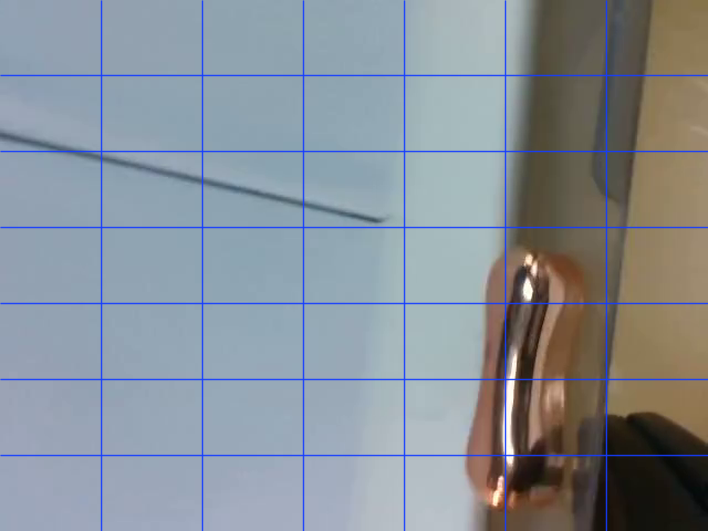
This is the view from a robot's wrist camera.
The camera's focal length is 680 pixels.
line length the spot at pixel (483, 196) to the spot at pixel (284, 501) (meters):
0.233
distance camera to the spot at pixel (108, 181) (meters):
0.325
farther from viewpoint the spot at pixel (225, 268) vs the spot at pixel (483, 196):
spot at pixel (483, 196)
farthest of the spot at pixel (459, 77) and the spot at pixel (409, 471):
spot at pixel (409, 471)
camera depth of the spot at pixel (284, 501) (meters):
0.434
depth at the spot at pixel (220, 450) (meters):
0.399
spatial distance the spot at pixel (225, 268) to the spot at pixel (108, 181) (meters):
0.074
